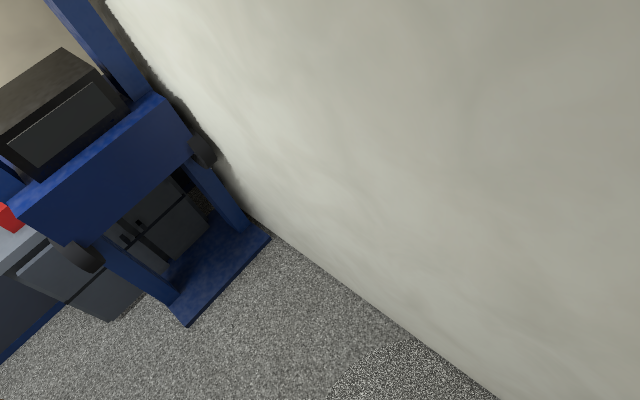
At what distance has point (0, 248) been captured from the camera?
2245mm

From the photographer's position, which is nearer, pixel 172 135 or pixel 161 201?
pixel 172 135

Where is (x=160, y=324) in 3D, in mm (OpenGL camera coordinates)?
(-1199, -936, -2868)

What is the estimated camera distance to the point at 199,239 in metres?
3.180

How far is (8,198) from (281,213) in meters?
1.365

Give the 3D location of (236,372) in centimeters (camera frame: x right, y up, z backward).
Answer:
(-55.4, -114.4, -253.0)

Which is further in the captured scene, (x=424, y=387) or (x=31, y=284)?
(x=31, y=284)

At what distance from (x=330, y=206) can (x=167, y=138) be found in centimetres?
101.9

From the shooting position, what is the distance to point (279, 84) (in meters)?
1.159

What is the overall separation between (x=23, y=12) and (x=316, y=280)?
7.949ft

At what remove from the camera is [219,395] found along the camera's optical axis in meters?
2.471

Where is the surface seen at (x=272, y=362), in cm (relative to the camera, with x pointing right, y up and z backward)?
(-31.3, -106.9, -251.1)

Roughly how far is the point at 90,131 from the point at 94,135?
0.091 ft

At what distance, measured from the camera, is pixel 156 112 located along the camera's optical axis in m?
1.947

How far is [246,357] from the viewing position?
2571 mm

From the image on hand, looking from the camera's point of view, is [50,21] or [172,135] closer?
[172,135]

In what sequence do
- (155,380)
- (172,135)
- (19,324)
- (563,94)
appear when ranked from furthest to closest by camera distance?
(19,324), (155,380), (172,135), (563,94)

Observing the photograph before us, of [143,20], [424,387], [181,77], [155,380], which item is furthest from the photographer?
[155,380]

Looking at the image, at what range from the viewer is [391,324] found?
8.104 feet

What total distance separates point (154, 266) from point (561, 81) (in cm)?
300.6

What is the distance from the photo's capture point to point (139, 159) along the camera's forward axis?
6.542 feet

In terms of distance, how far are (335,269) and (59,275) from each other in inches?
69.64

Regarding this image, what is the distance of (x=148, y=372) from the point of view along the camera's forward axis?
2.675 meters
